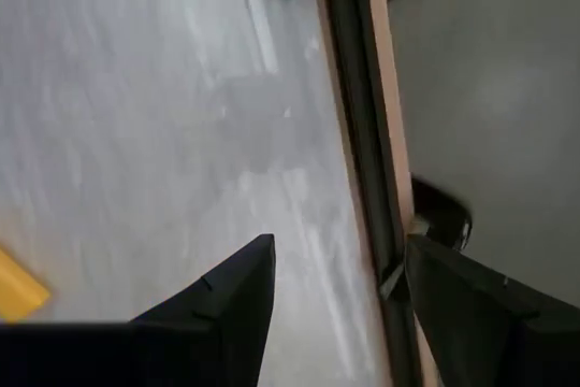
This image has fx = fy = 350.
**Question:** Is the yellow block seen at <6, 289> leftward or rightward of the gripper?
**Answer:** Pretty sure it's left.

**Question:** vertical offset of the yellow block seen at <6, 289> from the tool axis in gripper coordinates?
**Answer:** Move the gripper 7.1 cm down.

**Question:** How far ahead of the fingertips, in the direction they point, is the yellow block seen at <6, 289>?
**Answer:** About 7.8 cm along the axis.

